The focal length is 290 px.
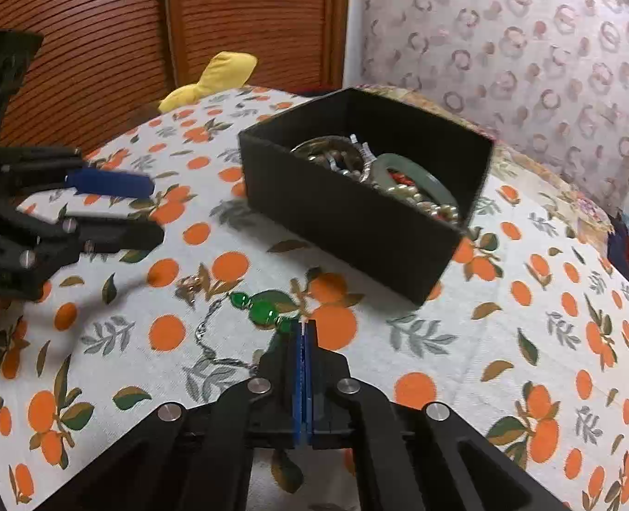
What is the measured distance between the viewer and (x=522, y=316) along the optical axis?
0.458ft

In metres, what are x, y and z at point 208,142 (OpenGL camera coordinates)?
(-0.105, 0.114, -0.257)

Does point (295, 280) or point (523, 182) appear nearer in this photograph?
point (295, 280)

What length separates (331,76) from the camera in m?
1.166

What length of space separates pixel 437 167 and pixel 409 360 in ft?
0.502

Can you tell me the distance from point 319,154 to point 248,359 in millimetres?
140

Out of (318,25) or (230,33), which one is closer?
(230,33)

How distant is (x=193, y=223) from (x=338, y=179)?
108 millimetres

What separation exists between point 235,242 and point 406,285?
0.102 m

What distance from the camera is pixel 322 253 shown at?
0.166m

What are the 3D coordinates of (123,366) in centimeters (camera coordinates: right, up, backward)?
(-9.6, -5.6, -11.3)

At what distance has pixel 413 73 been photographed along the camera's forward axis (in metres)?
1.663

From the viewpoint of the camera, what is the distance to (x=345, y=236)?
14.7cm

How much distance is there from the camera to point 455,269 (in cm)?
16.2

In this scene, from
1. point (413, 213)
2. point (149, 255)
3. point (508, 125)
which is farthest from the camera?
point (508, 125)

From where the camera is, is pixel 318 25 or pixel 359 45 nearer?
pixel 318 25

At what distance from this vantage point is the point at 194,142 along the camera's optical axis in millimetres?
259

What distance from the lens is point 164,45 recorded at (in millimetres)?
575

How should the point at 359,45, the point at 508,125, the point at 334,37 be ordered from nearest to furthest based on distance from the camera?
the point at 334,37
the point at 508,125
the point at 359,45

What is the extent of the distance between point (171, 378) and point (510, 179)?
1098 mm

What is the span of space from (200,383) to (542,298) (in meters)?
0.214

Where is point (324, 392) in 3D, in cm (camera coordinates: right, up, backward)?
(0.3, -4.1, -7.9)

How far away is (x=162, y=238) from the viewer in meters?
0.129
